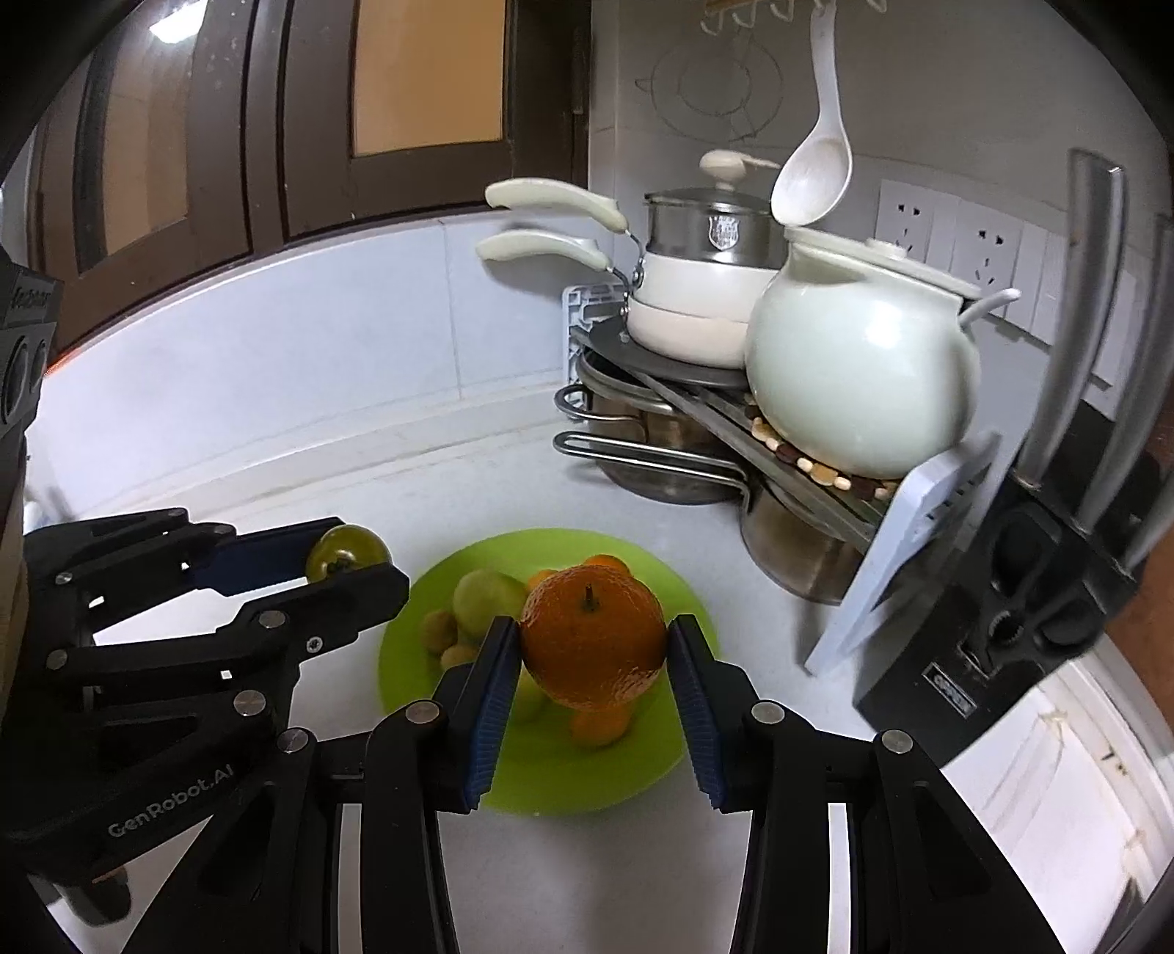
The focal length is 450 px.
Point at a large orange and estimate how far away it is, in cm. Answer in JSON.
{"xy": [593, 624], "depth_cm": 10.7}
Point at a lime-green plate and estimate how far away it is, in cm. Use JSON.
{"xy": [544, 773], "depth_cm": 21.7}
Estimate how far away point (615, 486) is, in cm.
44.9
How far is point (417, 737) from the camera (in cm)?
6.9
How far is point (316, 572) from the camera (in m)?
0.124
